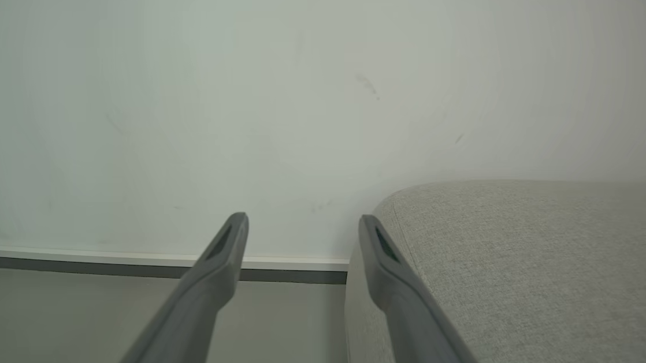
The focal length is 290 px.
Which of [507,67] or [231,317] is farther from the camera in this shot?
[231,317]

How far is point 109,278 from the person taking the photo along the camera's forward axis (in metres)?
0.590

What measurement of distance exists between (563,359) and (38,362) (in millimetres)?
720

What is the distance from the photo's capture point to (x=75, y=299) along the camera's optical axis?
532 millimetres

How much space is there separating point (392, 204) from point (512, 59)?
29.3 centimetres

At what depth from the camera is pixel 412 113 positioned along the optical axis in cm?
46.0

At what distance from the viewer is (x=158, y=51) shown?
1.343ft

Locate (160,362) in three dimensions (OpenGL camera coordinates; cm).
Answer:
(-3.3, -3.7, -5.2)

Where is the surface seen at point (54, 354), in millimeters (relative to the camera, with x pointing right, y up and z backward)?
(-480, -308, -426)

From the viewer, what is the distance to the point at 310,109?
1.490 ft

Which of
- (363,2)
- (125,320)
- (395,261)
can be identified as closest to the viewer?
(395,261)

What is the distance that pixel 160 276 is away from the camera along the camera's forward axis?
610mm

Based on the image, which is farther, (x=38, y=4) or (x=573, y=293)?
(x=38, y=4)

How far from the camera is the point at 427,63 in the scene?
42.6cm

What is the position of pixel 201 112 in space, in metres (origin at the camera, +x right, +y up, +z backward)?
(-0.198, 0.112, -0.452)

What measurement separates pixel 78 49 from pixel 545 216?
25.09 inches

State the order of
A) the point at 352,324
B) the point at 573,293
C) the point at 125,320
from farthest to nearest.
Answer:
the point at 125,320, the point at 352,324, the point at 573,293

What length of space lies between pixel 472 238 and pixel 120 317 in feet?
2.082

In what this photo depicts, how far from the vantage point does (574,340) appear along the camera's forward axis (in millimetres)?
161

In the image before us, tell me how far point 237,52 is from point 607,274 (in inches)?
18.47

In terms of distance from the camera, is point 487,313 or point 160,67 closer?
point 487,313

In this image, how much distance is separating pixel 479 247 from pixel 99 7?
22.00 inches

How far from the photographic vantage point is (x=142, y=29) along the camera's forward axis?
0.395m
